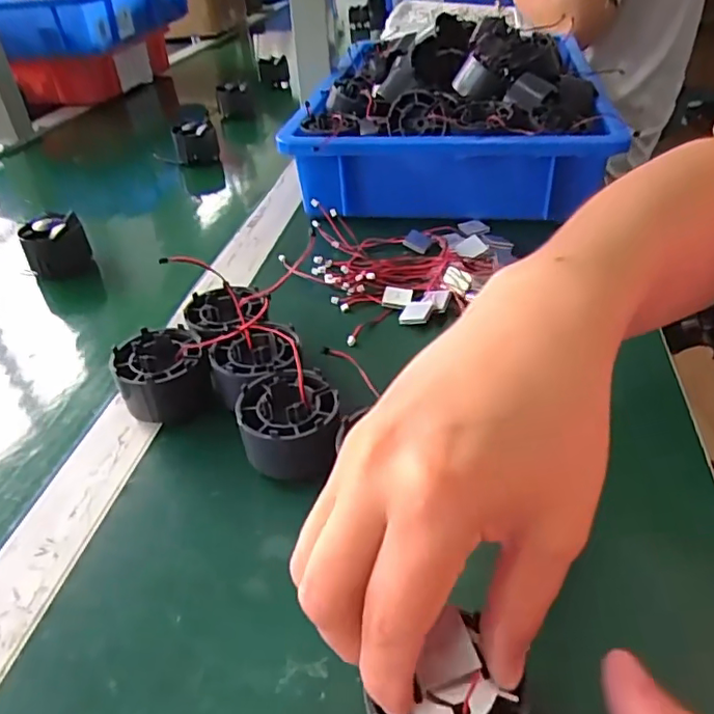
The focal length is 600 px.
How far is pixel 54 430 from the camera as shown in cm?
35.9

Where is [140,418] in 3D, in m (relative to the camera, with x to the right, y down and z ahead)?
(-0.125, 0.036, 0.348)

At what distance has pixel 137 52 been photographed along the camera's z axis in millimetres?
990

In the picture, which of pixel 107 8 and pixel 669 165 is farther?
pixel 107 8

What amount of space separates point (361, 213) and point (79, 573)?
376mm

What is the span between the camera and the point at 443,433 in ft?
0.526

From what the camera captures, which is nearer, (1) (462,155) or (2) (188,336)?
(2) (188,336)

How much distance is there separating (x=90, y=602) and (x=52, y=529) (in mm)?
52

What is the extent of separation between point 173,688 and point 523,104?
0.492 m

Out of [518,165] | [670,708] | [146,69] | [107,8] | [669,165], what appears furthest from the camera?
[146,69]

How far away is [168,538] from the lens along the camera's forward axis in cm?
29.3

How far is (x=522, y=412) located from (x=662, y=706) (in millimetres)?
81

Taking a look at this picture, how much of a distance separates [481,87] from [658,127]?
2.675ft

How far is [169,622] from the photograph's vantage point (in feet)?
0.842

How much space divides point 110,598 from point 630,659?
21.1 cm

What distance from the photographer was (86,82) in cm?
92.4

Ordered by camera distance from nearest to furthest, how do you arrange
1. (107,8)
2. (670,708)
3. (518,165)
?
1. (670,708)
2. (518,165)
3. (107,8)

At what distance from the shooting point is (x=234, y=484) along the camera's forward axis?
31.4 centimetres

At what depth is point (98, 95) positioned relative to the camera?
961 mm

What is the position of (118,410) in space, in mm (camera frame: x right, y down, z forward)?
(-143, 32, 362)

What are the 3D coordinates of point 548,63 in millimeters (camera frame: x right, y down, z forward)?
(179, -274, 564)

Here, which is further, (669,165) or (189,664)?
(669,165)

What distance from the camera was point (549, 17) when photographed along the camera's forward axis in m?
0.927
